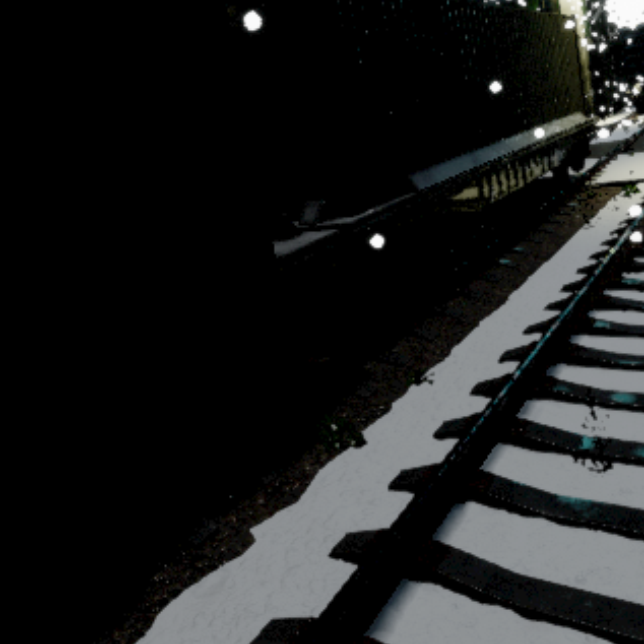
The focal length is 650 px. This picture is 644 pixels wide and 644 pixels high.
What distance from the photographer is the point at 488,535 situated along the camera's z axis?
13.3 feet

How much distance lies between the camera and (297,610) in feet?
12.4

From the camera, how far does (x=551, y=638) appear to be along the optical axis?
3.30m

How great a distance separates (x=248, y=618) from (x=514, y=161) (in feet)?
31.9

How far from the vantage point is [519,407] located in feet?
17.2

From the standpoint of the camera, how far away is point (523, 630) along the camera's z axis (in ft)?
11.2

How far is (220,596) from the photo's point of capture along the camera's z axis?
4123mm

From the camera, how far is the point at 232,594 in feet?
13.5

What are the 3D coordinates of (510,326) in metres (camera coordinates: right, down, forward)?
(2.10, -0.02, 7.53)

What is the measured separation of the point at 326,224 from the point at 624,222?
21.6 ft

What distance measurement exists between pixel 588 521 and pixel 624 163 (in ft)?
54.7

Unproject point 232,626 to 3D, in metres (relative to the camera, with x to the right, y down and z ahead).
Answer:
(-0.50, 1.61, 3.80)

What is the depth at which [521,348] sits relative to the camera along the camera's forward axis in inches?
255

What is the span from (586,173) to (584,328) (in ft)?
36.5

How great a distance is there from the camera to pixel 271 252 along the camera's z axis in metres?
5.40

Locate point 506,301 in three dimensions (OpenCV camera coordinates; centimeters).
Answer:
(237, -34, 863)

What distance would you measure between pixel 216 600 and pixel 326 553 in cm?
70
